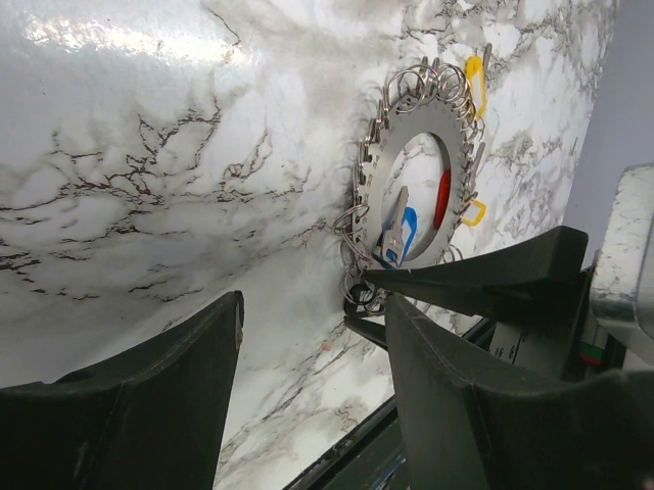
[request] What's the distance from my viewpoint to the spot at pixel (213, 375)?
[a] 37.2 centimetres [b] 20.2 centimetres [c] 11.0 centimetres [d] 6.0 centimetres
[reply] c
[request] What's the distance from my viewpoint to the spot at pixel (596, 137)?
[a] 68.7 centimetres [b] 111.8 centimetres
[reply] a
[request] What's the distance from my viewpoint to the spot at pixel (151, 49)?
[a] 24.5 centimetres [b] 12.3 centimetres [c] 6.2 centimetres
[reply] b
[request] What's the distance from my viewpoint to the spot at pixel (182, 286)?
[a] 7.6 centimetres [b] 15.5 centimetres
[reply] b
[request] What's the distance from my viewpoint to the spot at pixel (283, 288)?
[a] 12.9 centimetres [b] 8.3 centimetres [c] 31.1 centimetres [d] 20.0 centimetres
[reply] d
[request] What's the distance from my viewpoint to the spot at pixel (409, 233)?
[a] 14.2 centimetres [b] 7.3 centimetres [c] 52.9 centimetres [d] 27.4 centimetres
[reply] d
